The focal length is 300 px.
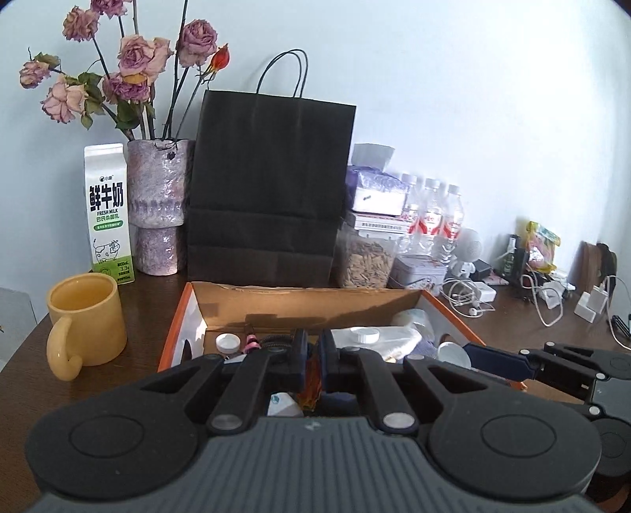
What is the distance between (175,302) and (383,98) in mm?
548

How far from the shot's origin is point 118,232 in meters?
0.395

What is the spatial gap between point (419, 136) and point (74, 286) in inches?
26.70

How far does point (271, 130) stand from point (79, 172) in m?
0.443

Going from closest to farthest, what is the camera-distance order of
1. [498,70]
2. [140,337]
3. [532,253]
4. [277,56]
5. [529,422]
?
[529,422] → [140,337] → [277,56] → [498,70] → [532,253]

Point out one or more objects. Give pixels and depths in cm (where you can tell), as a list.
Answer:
- small white cap (226, 342): 33.4 cm
- small orange-red packet (311, 384)
- yellow mug (85, 322): 23.3 cm
- red cardboard box (180, 316): 26.7 cm
- black paper bag (273, 185): 46.1 cm
- milk carton (107, 209): 37.0 cm

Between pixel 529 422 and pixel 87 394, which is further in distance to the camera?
pixel 87 394

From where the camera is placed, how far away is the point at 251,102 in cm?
41.6

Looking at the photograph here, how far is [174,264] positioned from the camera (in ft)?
1.618

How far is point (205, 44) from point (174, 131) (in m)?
0.210

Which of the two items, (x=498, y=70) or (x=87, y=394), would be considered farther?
(x=498, y=70)

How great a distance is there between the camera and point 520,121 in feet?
1.934

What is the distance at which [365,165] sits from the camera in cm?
51.1

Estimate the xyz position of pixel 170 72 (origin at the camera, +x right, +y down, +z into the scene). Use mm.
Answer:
(-274, -365, 429)

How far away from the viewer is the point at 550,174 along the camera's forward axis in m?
0.668

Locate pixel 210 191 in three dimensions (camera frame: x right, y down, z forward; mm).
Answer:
(-166, -115, 447)

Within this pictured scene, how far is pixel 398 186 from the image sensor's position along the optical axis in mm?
472

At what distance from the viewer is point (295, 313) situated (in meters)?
0.380
